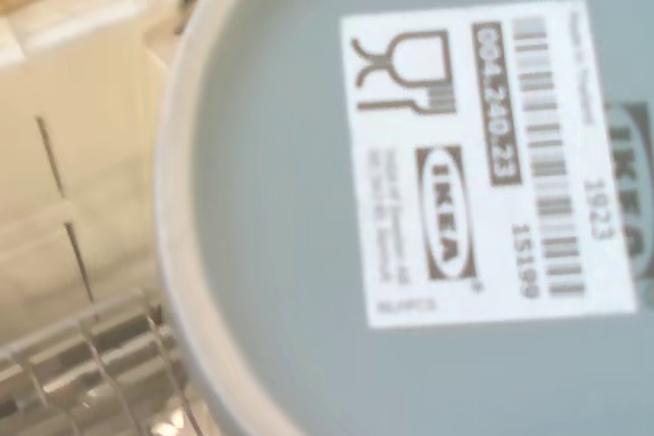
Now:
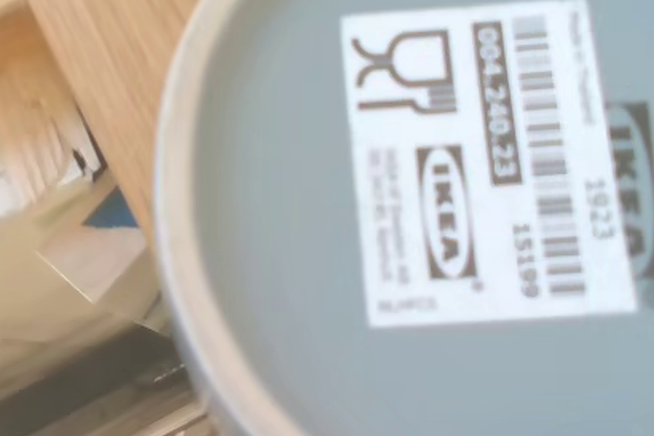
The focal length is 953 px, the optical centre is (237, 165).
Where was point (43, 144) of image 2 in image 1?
out of view
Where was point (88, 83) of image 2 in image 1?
out of view
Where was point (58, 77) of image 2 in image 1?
out of view
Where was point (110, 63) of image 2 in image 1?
out of view
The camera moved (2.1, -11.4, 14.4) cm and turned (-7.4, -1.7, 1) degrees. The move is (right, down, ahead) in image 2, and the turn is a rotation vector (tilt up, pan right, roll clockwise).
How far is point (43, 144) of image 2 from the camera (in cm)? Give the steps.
In image 1: out of view, so can't triangulate
Estimated depth ≈ 21.5 cm
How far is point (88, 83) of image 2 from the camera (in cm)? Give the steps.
In image 1: out of view, so can't triangulate
Estimated depth ≈ 18.7 cm
